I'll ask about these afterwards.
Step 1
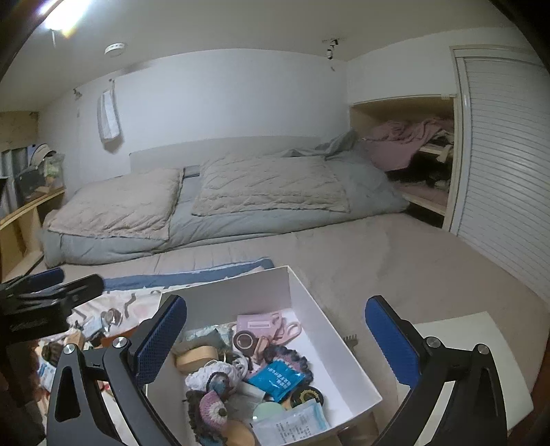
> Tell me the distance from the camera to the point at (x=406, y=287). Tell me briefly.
That's 49 cm.
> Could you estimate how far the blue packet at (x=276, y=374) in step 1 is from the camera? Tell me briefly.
About 28 cm from the camera.
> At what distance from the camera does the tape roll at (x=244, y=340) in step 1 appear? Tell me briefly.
I'd estimate 36 cm.
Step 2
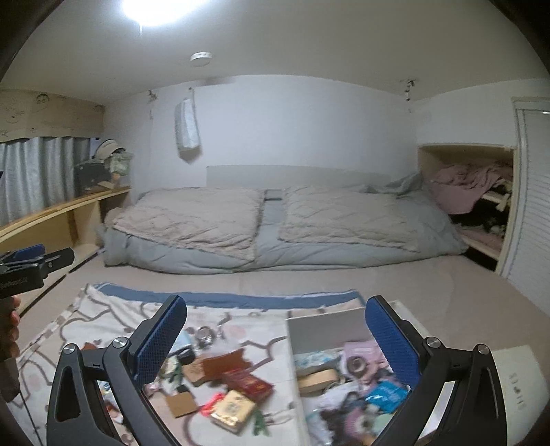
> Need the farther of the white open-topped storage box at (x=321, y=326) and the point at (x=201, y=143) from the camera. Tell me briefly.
The point at (x=201, y=143) is the more distant one.
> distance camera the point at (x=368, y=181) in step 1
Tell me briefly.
Approximately 101 cm.
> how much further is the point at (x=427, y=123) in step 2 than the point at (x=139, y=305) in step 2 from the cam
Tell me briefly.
My estimate is 47 cm.
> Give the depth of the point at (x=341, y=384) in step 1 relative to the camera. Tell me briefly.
Maybe 25 cm.
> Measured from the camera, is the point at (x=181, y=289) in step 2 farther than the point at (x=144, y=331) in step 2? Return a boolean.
true
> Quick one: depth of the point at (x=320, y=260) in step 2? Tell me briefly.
I'd say 86 cm.
